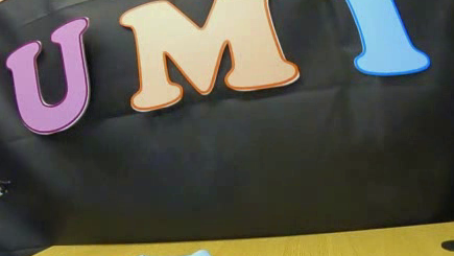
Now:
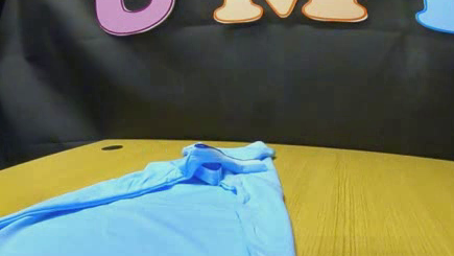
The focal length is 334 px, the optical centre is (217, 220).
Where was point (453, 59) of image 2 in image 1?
[403, 106]
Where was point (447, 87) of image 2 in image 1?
[402, 143]
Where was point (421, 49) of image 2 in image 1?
[365, 103]
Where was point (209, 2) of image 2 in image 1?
[126, 86]
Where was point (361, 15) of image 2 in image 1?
[292, 74]
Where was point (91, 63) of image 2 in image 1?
[22, 167]
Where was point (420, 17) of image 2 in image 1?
[359, 62]
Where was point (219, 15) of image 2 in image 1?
[137, 102]
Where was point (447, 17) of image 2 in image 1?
[390, 55]
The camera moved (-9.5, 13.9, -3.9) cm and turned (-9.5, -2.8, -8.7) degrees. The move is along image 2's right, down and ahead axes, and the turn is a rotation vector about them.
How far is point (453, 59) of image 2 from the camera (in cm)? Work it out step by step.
Same point in image 1: (403, 106)
Lens distortion: too large to triangulate
Depth ≈ 54.4 cm
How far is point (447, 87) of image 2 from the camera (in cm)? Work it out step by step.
Same point in image 1: (402, 143)
Lens distortion: too large to triangulate
Depth ≈ 58.3 cm
